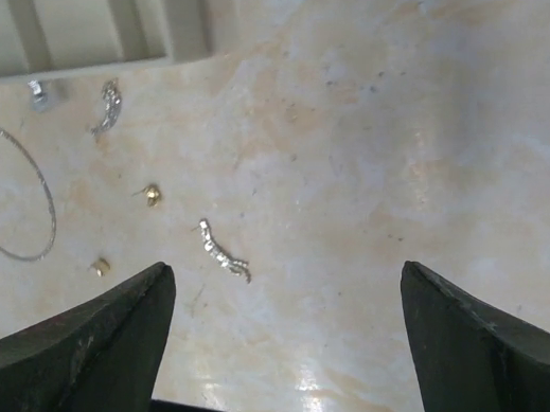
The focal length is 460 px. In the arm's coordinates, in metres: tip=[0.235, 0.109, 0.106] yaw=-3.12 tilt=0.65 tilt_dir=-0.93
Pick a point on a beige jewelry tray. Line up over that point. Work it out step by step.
Beige jewelry tray: pixel (16, 14)
Going straight down, the gripper lands at: (366, 189)
Offset right in the image ≈ -0.225 m
Offset up in the image ≈ 0.084 m
Image right, in the arm's axes = (cos(yaw), sin(yaw)) = (cos(-3.12), sin(-3.12)) = (-1.000, -0.022)
Image up, in the arm's axes = (-sin(yaw), cos(yaw)) = (0.022, -1.000)
Move = offset right × image right + offset up × image up = -0.225 × (-1.000, -0.022) + 0.084 × (0.022, -1.000) = (0.227, -0.079) m
Goal = tip + move = (0.235, 0.109) + (0.227, -0.079) = (0.462, 0.030) m
Length of the move = √(0.227² + (-0.079)²) = 0.240 m
Lined up already (within 0.02 m)? 0.240 ≥ 0.02, so no
